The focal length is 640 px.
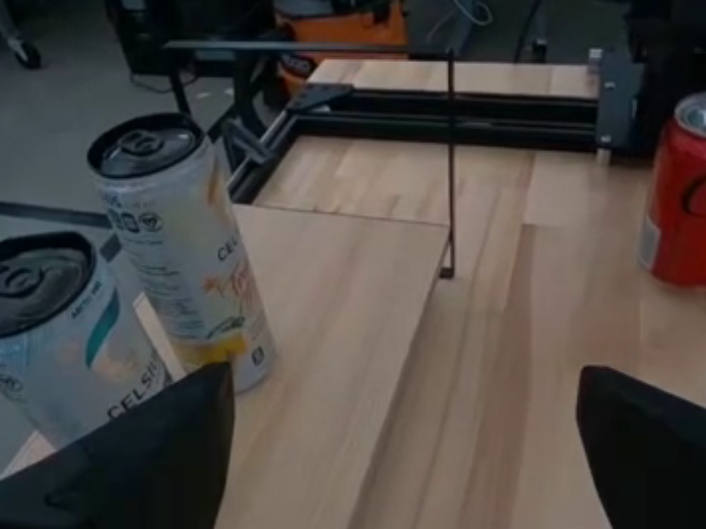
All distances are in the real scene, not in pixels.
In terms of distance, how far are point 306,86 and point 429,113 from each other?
15.6 centimetres

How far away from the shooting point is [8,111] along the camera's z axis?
300.4 cm

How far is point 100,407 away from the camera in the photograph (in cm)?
24.6

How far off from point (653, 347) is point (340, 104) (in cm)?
42.7

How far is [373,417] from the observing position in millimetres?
354

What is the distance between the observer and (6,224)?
2.280 meters

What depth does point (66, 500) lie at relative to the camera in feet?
0.196

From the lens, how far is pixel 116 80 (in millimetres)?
3138

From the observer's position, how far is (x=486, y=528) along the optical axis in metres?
0.343

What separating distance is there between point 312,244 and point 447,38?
279.2cm

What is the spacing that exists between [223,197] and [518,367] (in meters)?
0.232

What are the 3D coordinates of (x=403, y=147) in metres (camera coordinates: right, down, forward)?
(0.051, -0.118, 0.654)

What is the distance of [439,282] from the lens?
0.497 metres

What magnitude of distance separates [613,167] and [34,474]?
0.596 m

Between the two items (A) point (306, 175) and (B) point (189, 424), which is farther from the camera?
(A) point (306, 175)

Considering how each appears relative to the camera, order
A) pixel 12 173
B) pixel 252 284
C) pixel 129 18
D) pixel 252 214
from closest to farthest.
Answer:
pixel 252 284, pixel 252 214, pixel 12 173, pixel 129 18

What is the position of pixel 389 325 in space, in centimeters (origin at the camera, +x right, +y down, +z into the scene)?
(2.3, 3.9, 40.5)

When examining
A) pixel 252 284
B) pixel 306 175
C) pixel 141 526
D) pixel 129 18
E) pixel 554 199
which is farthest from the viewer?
pixel 129 18

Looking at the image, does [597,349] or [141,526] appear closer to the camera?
[141,526]

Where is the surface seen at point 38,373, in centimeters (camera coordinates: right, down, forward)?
(-11.0, 3.8, 22.4)

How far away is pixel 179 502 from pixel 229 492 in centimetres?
26.9

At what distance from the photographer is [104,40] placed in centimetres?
359.2

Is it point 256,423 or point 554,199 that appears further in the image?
point 554,199
